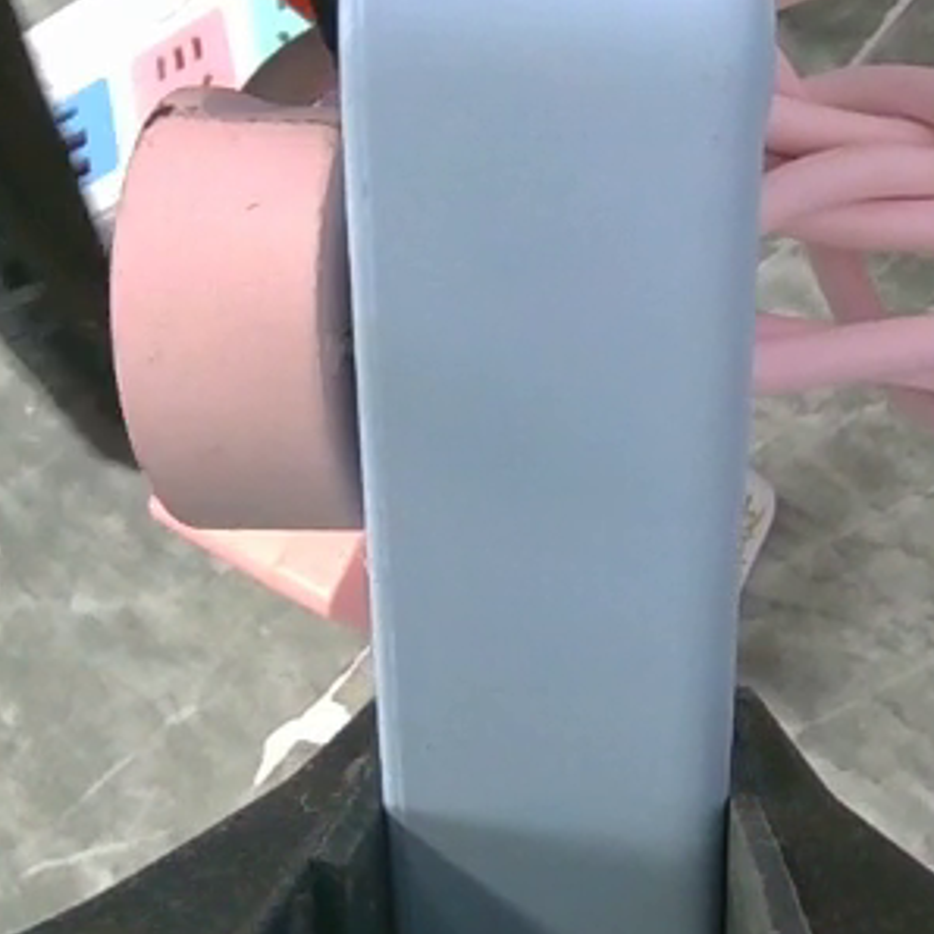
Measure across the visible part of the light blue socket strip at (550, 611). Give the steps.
Physical size ≈ 2.6 cm
Edges: (377, 611), (734, 611)
Size in pixels = 734 - 377 = 357 px
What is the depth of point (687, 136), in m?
0.086
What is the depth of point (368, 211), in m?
0.088
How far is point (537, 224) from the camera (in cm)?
8.8
